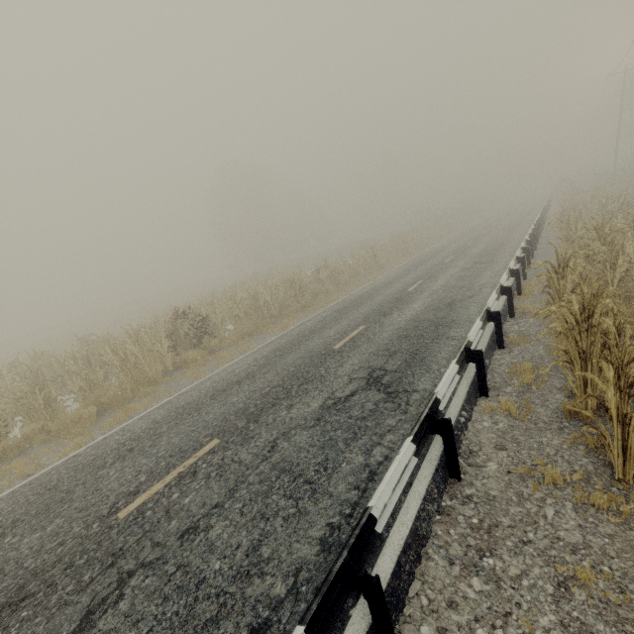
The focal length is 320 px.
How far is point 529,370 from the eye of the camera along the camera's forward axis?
577 centimetres

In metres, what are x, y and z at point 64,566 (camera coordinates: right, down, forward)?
(-3.12, 3.08, 3.92)

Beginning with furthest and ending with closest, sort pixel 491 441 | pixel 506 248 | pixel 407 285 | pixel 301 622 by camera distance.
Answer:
1. pixel 506 248
2. pixel 407 285
3. pixel 491 441
4. pixel 301 622

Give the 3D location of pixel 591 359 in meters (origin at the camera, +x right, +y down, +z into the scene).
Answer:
(3.75, 0.57, 4.33)

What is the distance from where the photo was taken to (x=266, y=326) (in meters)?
14.2

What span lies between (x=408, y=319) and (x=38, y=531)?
9.14 m

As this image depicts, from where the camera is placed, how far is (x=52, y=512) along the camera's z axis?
504 cm

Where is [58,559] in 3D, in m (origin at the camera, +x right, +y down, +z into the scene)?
(-3.30, 3.10, 4.05)

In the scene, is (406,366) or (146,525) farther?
(406,366)

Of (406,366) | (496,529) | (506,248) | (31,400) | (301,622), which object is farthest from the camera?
(506,248)

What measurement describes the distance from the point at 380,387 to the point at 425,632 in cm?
384

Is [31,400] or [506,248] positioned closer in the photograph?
[31,400]

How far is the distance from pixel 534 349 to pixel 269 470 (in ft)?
19.2

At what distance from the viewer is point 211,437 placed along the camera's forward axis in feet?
19.6

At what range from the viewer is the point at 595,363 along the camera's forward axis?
4.27 meters

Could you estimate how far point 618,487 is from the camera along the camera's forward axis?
3.42 meters

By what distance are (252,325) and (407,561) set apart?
12.0 metres

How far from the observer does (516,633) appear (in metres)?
2.51

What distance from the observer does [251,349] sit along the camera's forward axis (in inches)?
471
